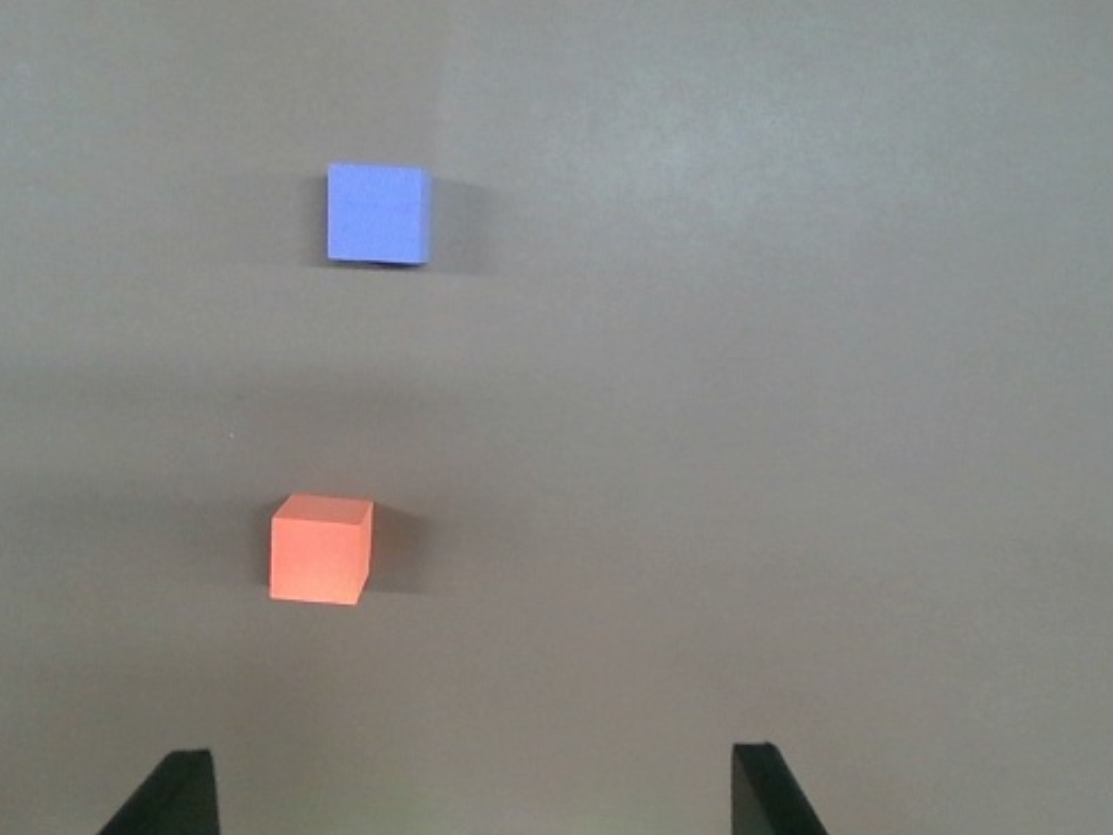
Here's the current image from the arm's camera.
| width across the sky-blue block at (378, 207) (centimetres) | 6.5 |
| width across the orange block at (317, 530) (centimetres) | 6.8 |
| distance camera to the orange block at (317, 530) (centimetres) | 61.3 |
| the sky-blue block at (378, 207) camera distance (centimetres) | 56.4 |
